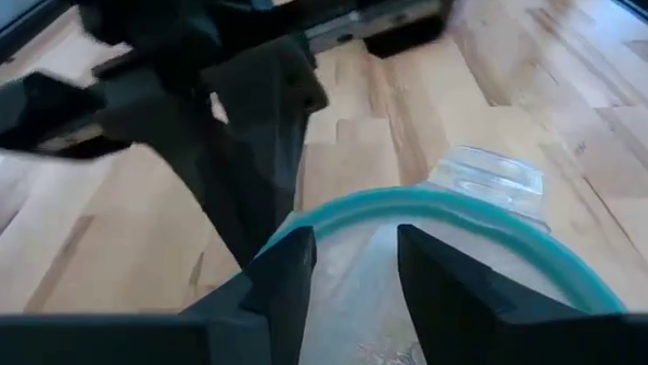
### depth check: pixel column 321, row 127 vs pixel column 232, row 158, which is farther
pixel column 321, row 127

### what's the real distance pixel column 519, row 111 to pixel column 395, row 105
(in cm)
around 7.3 centimetres

### Give me the range from the camera to pixel column 395, row 105. (in cm)
around 21.5 centimetres

